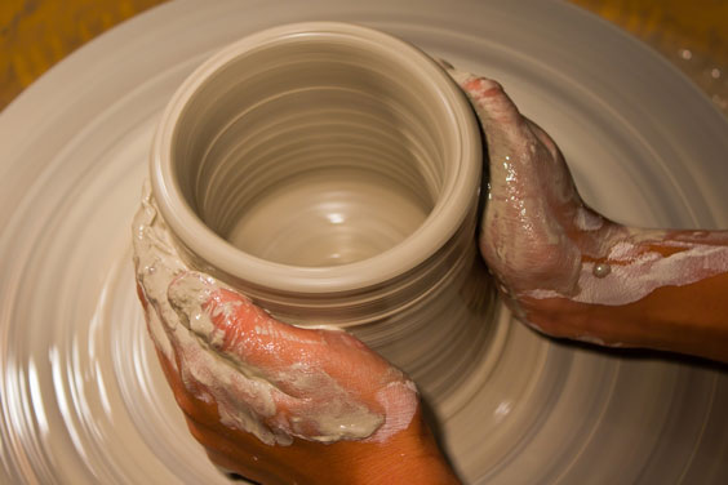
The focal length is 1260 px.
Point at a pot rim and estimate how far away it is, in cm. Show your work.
Location: (343, 272)
Opposite edges: (155, 197), (480, 154)
Apparent size = √((480 − 155)² + (197 − 154)²) = 328 px
Real size ≈ 14.0 cm
Distance = focal length × real size / apparent size = 1260 × 14.0 / 328 = 53.8 cm
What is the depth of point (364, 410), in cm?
54.3
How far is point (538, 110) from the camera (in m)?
0.714
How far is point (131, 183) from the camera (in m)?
0.695
